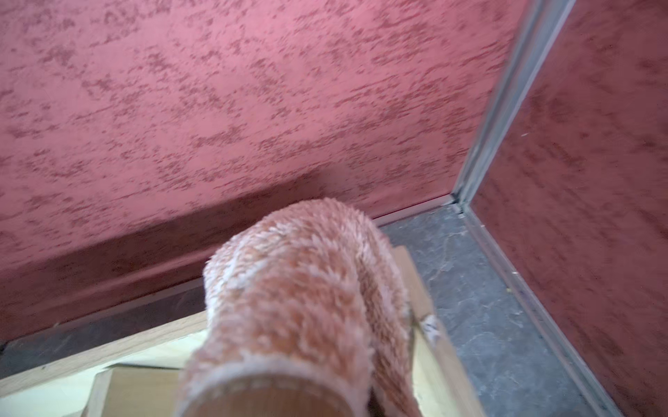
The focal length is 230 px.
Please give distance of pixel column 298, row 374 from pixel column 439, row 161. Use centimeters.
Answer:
Best guess: 53.0 centimeters.
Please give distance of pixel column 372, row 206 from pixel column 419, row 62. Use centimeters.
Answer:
Best guess: 30.6 centimeters.
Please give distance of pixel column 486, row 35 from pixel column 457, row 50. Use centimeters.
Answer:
Best guess: 4.2 centimeters.
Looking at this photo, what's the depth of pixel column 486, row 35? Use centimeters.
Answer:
Approximately 32.5 centimeters.
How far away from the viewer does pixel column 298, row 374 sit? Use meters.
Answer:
Depth: 0.052 meters.
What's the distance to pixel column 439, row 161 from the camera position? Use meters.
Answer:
Around 0.507 meters.
